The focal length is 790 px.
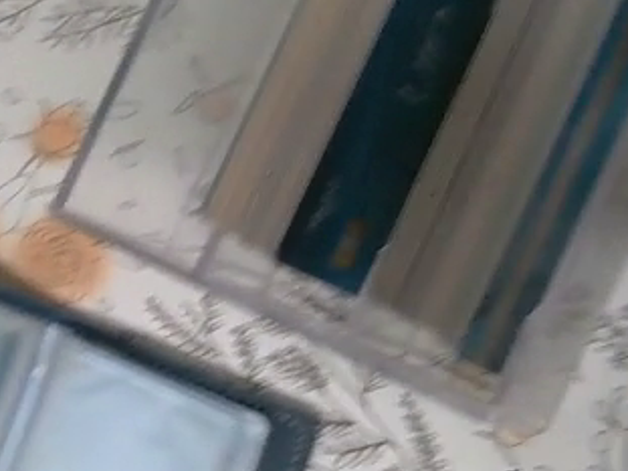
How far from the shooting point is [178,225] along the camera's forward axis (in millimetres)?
224

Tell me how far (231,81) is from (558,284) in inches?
4.09

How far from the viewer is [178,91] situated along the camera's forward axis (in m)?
0.228

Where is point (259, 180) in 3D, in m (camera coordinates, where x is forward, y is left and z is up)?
(0.158, 0.011, 0.011)

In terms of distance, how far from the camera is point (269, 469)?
0.691ft

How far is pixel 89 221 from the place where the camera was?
0.227 m

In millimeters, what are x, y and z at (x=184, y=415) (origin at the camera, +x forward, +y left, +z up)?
(218, 36, -50)

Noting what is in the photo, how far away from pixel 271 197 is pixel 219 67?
83 mm

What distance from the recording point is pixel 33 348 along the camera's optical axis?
0.219m

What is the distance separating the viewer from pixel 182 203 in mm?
224

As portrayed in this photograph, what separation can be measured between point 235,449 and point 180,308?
42mm

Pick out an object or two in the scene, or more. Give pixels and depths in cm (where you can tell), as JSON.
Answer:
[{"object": "clear box", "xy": [172, 110]}, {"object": "credit cards", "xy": [392, 118], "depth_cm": 16.5}]

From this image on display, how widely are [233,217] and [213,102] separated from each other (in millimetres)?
78

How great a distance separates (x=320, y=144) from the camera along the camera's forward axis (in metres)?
0.157

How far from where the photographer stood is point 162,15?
0.230 metres

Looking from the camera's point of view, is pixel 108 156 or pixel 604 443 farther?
pixel 108 156
